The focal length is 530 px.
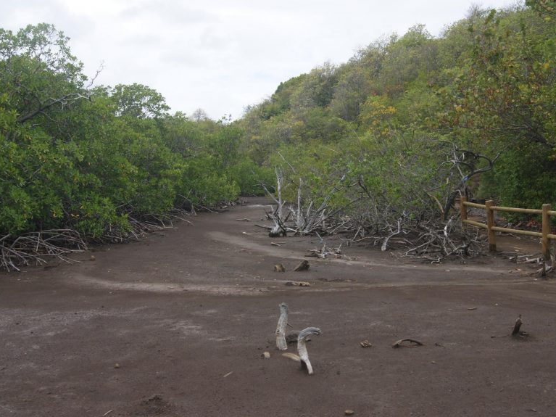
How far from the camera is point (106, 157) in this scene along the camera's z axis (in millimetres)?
15024

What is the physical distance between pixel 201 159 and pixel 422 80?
17.4m

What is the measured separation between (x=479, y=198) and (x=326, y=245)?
9.01 metres

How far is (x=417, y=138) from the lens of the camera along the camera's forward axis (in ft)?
52.4

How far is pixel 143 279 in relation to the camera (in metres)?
9.92

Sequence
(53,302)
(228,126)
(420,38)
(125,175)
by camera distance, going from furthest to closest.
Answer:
(420,38)
(228,126)
(125,175)
(53,302)

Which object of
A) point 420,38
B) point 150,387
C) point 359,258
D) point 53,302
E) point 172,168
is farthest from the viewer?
point 420,38

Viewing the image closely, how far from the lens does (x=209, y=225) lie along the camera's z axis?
21206mm

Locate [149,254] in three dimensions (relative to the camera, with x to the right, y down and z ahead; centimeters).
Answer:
(-324, 115, 1322)

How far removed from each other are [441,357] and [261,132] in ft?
146

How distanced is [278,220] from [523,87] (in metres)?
7.79

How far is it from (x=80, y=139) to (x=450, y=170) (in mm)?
10193

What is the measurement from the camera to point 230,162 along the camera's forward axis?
32.4m

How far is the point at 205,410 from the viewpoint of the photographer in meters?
4.04

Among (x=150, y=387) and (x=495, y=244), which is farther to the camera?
(x=495, y=244)

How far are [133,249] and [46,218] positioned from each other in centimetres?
240

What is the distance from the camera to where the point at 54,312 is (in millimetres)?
7246

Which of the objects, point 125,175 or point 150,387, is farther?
point 125,175

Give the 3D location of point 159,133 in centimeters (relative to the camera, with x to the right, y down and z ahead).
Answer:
(-532, -339, 2360)

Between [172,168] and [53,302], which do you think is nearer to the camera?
[53,302]

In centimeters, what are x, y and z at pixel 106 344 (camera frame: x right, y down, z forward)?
(-187, 149, 569)

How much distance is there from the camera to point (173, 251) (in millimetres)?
13791

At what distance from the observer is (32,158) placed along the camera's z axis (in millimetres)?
11205
